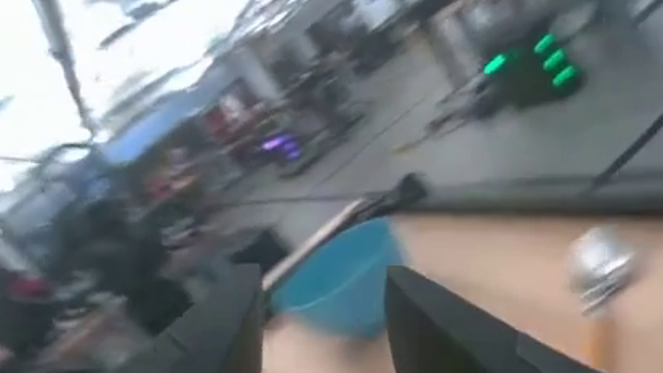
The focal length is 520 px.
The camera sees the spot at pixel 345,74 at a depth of 425 centimeters.
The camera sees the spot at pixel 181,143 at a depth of 400 centimeters.
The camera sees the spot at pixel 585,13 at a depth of 324 centimeters.
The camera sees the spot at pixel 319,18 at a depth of 412 centimeters.
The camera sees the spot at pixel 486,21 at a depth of 368 centimeters.
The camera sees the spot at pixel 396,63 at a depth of 414 centimeters.
